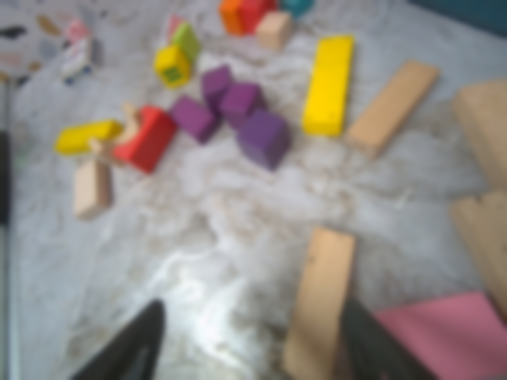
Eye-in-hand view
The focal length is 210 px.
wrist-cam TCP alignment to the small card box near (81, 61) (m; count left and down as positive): +0.28, -0.11
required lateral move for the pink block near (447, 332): right
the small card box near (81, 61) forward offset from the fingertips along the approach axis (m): 0.32
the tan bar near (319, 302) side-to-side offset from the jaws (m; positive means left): -0.04
